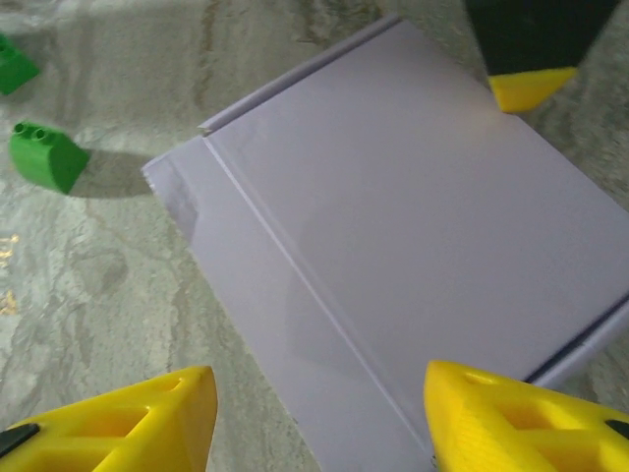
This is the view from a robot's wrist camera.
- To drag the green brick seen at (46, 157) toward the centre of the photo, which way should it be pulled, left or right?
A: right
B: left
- A
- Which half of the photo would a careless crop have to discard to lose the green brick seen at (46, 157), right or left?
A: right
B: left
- B
